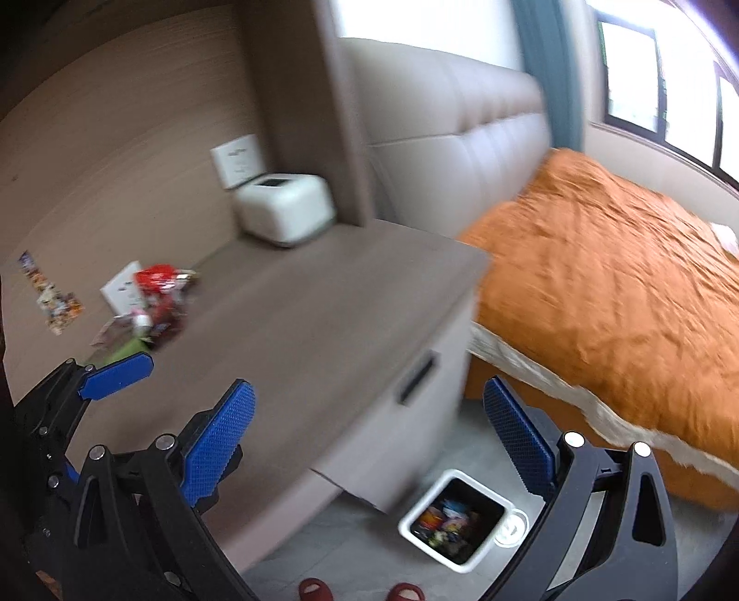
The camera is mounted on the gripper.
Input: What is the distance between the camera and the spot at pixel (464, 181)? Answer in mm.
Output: Approximately 668mm
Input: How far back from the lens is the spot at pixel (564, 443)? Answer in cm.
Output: Approximately 6.2cm
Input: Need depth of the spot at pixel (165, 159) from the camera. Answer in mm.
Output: Approximately 340mm
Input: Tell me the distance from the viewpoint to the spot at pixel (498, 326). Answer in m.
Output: Approximately 0.635m
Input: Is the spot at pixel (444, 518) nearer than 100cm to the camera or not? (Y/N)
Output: Y
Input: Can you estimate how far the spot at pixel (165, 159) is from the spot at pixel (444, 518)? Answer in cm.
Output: Approximately 109.3cm
